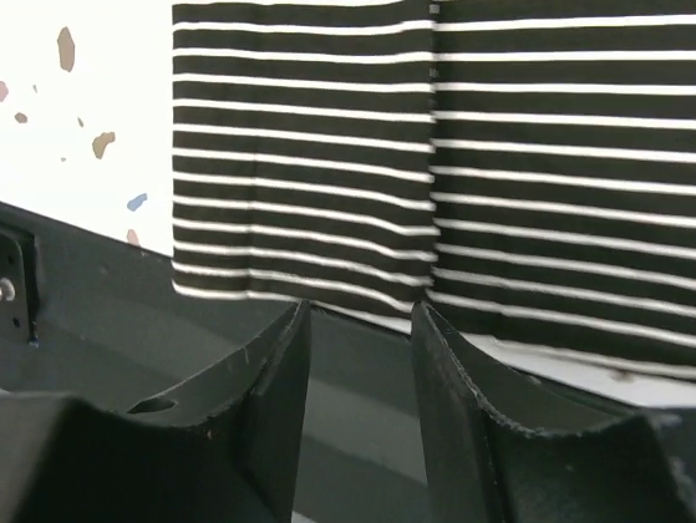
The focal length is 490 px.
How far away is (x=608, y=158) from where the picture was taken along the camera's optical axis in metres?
0.153

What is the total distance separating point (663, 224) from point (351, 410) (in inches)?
5.61

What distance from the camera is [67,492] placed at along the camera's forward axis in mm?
36

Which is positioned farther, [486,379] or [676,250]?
[676,250]

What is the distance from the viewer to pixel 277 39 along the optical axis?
0.628ft

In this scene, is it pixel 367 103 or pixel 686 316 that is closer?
pixel 686 316

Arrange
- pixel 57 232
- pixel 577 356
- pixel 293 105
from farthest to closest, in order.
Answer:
pixel 57 232
pixel 293 105
pixel 577 356

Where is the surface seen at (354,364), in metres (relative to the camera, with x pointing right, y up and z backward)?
(0.003, -0.044, -0.212)

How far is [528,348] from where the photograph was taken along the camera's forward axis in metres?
0.180

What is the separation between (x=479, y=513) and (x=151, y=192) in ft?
0.719

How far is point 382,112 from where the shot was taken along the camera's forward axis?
18.1 centimetres

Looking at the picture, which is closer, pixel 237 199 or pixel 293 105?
pixel 293 105

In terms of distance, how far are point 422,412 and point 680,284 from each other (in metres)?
0.099

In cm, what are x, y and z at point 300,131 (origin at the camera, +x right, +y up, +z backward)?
(-1.9, 5.2, -19.7)

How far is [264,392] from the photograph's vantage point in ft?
0.271

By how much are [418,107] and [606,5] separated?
0.065 meters

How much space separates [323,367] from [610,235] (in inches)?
5.05

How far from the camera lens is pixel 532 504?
0.053m

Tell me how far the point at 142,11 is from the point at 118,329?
0.527 ft

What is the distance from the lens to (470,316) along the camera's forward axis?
0.187m

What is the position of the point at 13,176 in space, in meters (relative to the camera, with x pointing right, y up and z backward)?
(-0.190, 0.048, -0.282)

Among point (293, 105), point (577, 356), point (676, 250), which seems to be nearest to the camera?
point (676, 250)

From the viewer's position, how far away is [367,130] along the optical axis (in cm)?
18.5
